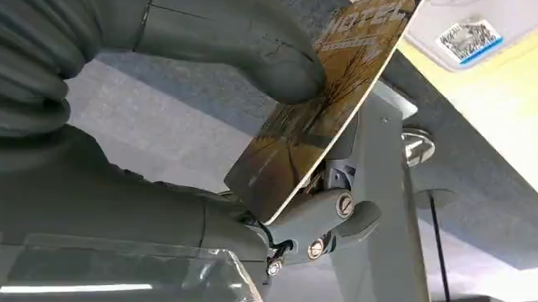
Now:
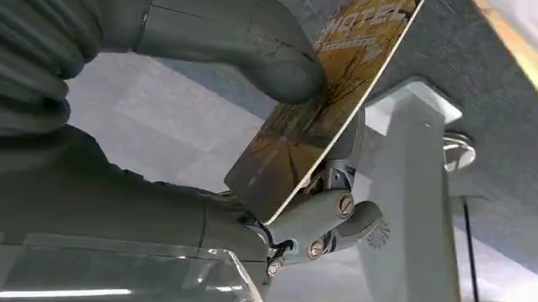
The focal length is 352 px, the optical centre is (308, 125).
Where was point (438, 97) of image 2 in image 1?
[394, 94]
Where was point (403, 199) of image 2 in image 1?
[365, 190]
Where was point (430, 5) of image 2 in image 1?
hidden
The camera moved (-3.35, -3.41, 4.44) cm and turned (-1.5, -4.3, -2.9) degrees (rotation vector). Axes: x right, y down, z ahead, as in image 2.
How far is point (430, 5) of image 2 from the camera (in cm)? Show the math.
Match in image 1: hidden, so can't triangulate
Estimated depth ≈ 97.9 cm
